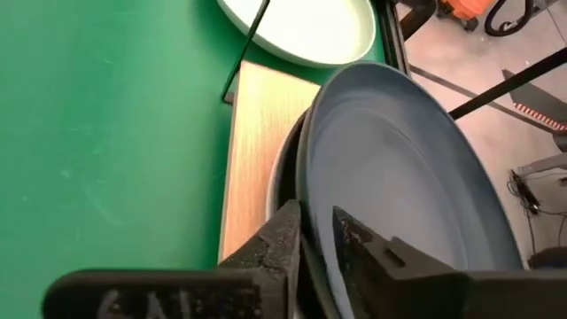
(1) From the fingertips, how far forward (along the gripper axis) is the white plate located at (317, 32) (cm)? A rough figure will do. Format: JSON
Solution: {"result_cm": 22}
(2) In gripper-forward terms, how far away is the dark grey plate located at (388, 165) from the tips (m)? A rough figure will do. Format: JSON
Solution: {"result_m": 0.09}
